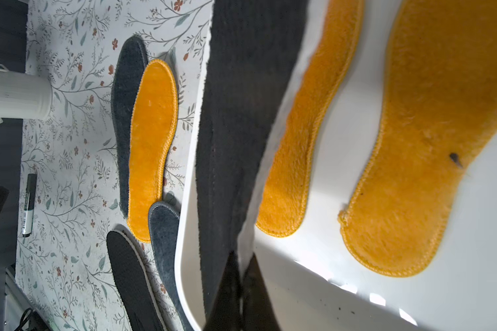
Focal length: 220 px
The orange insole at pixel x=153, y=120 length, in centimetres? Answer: 22.7 centimetres
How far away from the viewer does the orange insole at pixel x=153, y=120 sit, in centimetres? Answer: 30.0 centimetres
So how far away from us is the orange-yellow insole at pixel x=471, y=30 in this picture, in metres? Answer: 0.140 metres
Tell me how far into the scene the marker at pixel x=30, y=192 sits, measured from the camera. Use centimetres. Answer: 51.9 centimetres
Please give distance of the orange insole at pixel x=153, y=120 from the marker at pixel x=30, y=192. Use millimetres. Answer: 458 millimetres
